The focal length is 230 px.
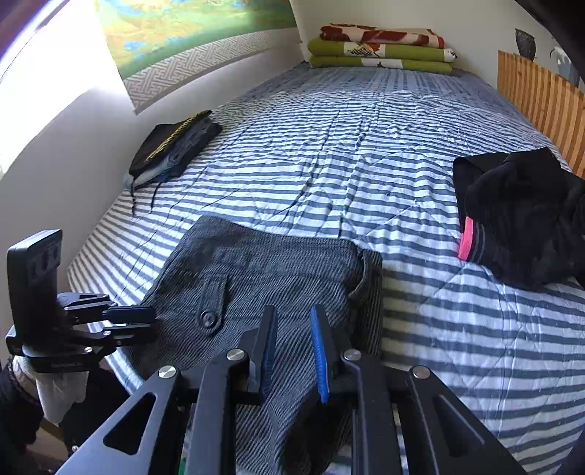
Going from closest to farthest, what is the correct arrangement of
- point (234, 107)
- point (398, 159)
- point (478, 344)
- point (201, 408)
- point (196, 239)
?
point (201, 408)
point (478, 344)
point (196, 239)
point (398, 159)
point (234, 107)

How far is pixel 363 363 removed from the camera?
6.9cm

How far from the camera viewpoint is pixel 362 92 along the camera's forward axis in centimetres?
57.2

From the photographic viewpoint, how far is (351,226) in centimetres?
27.3

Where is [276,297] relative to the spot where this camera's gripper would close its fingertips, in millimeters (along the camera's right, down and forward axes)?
(-15, 0, 60)

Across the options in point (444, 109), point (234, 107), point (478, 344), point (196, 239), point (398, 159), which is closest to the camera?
point (478, 344)

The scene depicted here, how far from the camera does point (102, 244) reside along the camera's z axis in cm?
44.9

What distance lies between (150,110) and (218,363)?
89.8 centimetres

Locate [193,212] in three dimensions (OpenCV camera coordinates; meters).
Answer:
(-0.183, -0.077, 0.383)

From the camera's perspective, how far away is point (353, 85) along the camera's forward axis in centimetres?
65.7

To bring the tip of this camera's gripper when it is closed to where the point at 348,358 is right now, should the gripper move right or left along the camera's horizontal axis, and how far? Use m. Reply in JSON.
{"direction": "right", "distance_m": 0.018}

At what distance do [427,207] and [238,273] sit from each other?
24.8 cm

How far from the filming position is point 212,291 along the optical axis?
0.711 feet

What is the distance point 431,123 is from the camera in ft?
1.23

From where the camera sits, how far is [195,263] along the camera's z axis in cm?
23.3

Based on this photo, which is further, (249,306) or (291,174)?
(291,174)

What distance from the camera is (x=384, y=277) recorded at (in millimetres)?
222

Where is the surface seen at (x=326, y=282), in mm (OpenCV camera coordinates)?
(27, 23, 182)

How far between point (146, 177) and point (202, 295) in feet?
1.66

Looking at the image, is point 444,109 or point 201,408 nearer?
point 201,408

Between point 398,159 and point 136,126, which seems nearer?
point 398,159

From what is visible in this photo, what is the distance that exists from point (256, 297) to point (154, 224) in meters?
0.35

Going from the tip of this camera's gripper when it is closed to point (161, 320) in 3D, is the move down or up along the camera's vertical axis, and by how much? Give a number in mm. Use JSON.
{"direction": "down", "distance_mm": 34}

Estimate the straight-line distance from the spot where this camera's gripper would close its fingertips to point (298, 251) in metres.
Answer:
0.09

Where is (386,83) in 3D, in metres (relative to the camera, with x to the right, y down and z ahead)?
(0.365, -0.670, 0.644)

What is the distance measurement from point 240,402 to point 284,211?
0.28 metres

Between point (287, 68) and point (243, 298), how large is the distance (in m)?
1.67
